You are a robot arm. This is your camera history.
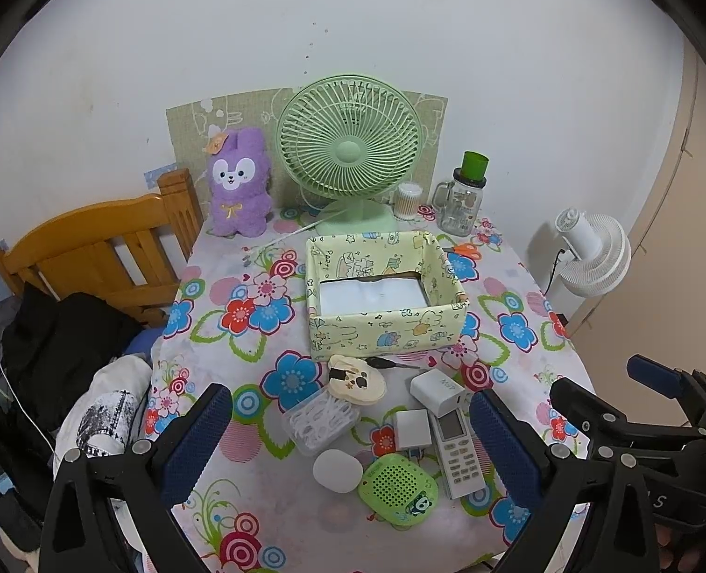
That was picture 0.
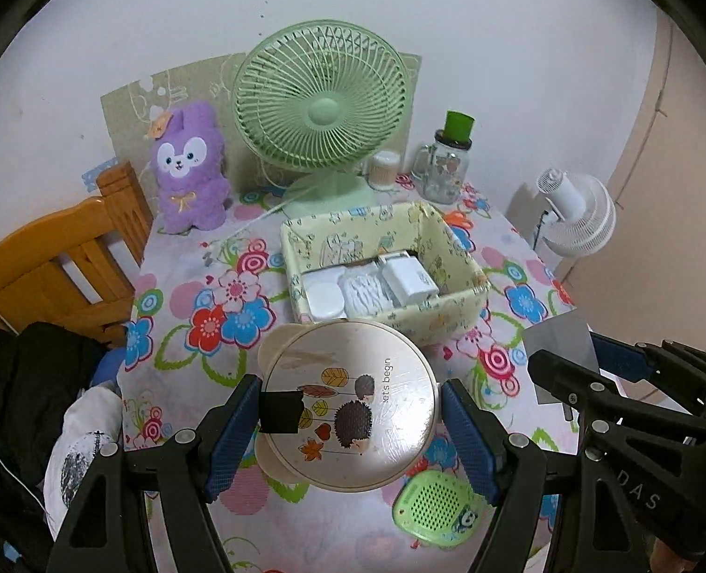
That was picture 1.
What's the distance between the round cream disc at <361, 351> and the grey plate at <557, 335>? 10.3 centimeters
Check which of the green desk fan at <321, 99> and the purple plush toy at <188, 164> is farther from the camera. The purple plush toy
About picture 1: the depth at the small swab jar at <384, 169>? 51.9 centimeters
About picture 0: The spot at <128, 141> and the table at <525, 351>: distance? 88.6 centimeters
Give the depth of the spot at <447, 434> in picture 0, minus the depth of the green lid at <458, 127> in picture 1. -13.0 centimeters
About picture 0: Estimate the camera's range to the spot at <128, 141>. 42.7 centimeters
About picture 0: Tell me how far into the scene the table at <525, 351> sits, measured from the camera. 39.9 centimeters
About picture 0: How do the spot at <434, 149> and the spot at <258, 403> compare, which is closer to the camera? The spot at <258, 403>
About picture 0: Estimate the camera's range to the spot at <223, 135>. 47.4 centimeters
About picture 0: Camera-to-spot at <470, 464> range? 26.5 centimeters
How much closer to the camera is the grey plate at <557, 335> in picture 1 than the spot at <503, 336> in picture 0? 29.9 centimeters
